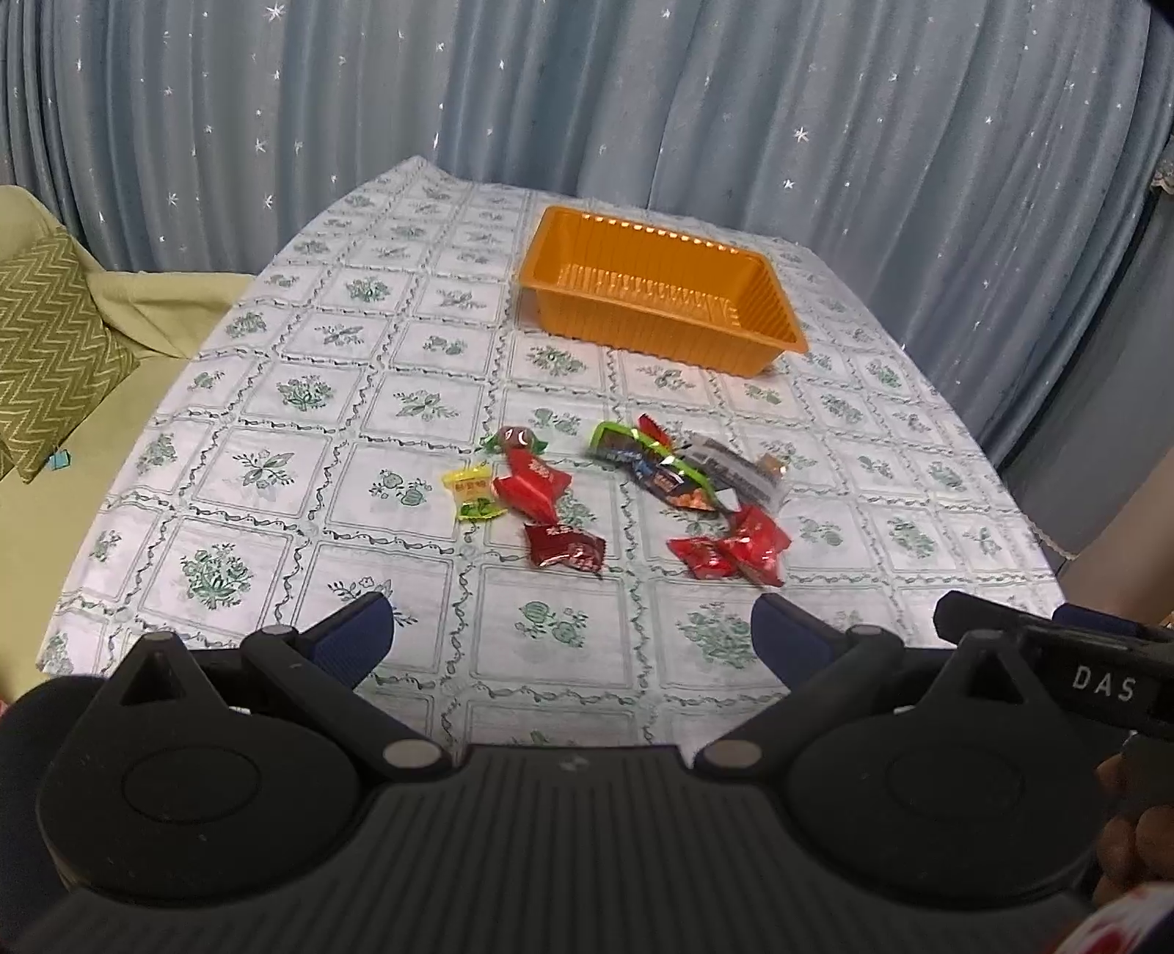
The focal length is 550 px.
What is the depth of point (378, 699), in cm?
24.5
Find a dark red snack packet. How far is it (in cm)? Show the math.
Location: (552, 544)
Edge pixels: (529, 543), (605, 551)
Size in pixels = √((605 − 529)² + (551 − 543)²) = 76 px
Physical size ≈ 4.6 cm
Distance from the camera = focal length × physical size / size in pixels = 550 × 4.6 / 76 = 33.3 cm
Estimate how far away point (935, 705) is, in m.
0.061
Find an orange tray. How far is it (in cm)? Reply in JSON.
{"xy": [731, 310], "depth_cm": 62.2}
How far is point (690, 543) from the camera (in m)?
0.346
